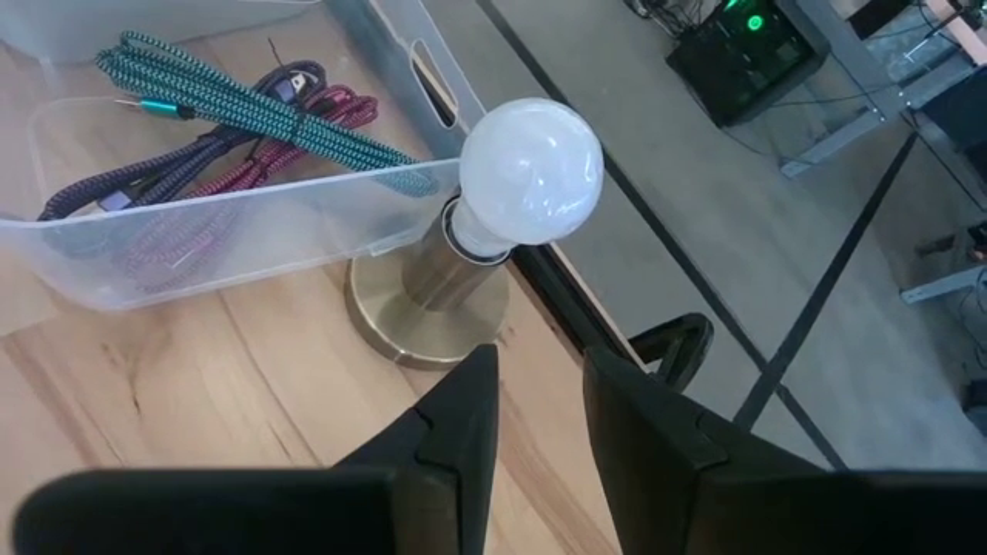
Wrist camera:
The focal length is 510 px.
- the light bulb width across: 2 in
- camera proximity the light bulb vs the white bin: the light bulb
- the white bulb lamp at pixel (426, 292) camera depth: 11 in
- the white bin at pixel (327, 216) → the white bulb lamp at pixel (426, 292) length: 3 in
